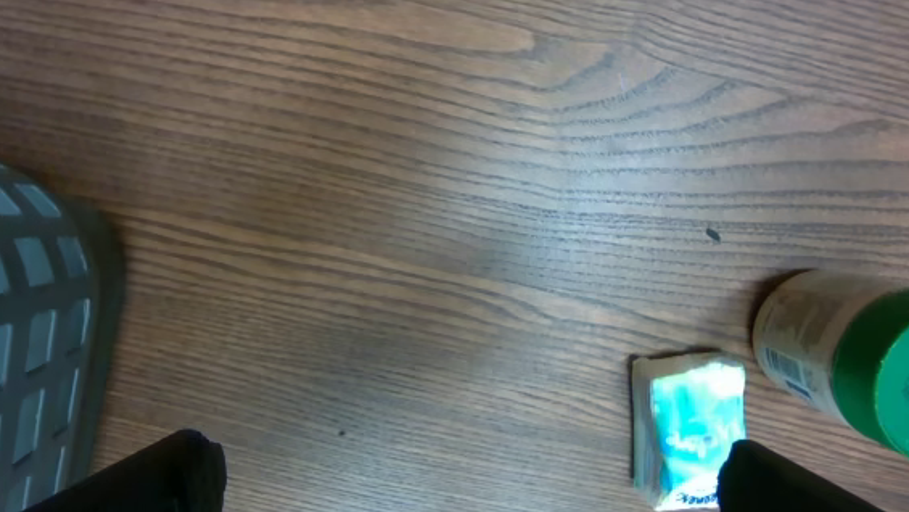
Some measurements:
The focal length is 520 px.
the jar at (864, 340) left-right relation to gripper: Right.
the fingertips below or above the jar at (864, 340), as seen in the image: Below.
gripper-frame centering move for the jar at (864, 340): Right: 15.4 centimetres, down: 3.8 centimetres.
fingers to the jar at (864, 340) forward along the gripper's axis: 9.9 centimetres.
